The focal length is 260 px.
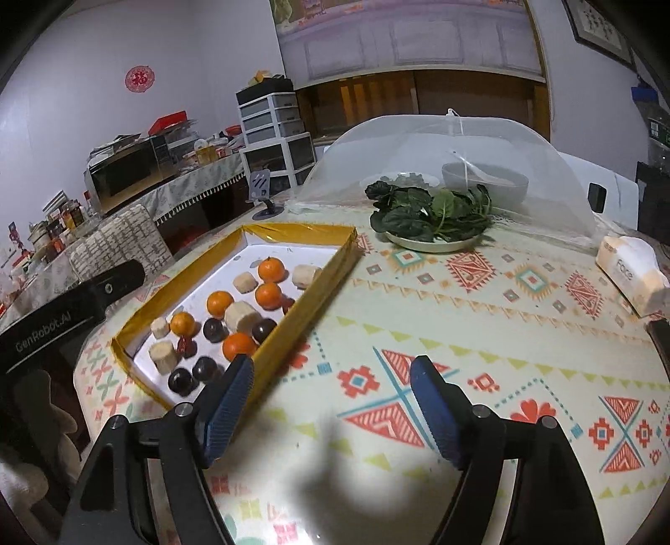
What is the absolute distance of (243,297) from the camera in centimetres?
33.5

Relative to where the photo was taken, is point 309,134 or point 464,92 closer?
point 464,92

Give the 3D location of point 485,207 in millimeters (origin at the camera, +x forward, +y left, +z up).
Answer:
(345, -247, 132)

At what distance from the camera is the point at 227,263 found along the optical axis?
0.427 m

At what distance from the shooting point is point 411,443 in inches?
6.26

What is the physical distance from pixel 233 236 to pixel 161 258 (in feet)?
2.343

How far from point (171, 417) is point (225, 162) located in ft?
5.584

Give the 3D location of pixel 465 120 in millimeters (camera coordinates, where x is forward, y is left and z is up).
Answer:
(394, -279, 349)

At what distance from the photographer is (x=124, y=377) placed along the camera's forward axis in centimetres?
24.6

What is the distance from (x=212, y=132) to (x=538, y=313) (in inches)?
90.35

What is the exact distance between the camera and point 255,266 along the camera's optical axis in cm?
39.7

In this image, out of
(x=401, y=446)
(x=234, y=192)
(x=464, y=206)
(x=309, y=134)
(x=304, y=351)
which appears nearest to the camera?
(x=401, y=446)

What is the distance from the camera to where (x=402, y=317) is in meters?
0.264

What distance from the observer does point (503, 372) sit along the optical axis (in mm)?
185

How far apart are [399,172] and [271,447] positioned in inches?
22.58

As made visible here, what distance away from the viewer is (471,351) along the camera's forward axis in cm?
21.1

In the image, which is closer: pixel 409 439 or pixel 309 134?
pixel 409 439
